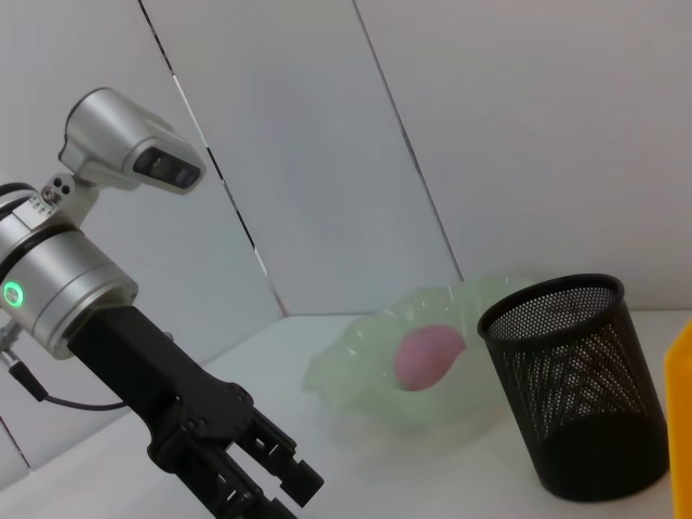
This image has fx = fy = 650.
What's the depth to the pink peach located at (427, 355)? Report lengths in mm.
approximately 550 mm
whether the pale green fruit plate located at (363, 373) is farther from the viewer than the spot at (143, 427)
no
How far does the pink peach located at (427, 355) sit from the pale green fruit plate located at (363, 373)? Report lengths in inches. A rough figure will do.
approximately 3 in
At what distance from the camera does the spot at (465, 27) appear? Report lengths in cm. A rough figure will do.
approximately 56 cm
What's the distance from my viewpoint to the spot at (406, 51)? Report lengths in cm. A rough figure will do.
approximately 61 cm
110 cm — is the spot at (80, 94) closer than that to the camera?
yes
